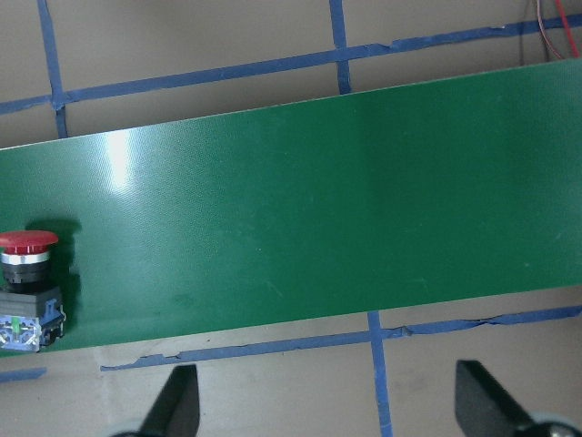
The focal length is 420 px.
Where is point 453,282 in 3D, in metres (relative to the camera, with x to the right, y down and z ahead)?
(0.110, 0.043, 0.288)

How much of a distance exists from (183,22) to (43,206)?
0.601ft

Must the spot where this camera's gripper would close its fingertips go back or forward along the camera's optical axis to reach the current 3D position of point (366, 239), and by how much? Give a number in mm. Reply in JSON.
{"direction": "forward", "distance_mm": 129}

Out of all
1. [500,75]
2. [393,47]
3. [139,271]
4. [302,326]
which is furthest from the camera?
[302,326]

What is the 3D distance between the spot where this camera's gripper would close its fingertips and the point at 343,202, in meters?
0.15

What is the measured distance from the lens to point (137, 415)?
1.288ft

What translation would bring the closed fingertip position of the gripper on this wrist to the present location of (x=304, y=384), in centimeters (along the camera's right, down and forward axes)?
(-0.1, 9.1, 22.1)

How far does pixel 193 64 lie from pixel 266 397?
29.9 cm

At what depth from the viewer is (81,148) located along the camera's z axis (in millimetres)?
294

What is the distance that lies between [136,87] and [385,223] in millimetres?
236

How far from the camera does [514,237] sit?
0.930 feet

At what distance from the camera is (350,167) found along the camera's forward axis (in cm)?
28.6

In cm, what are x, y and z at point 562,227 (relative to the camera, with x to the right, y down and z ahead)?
(18.1, 0.5, 28.1)

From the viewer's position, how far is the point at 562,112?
275 millimetres

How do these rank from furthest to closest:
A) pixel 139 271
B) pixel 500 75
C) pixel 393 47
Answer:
pixel 393 47
pixel 139 271
pixel 500 75

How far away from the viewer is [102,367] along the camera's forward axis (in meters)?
0.39

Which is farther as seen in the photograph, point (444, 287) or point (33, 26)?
point (33, 26)

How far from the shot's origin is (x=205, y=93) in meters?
0.35

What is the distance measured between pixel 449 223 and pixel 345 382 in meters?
0.18

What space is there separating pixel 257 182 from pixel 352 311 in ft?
0.36

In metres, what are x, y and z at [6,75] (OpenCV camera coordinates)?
(-0.245, -0.124, 0.360)

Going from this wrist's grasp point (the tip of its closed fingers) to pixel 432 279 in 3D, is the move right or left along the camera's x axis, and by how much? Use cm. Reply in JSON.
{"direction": "right", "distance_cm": 8.4}

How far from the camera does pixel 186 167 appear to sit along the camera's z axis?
292 millimetres

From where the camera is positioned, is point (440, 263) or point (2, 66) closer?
point (440, 263)

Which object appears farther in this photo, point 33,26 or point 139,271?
point 33,26

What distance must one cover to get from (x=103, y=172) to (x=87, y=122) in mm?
95

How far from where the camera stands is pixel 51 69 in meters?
0.36
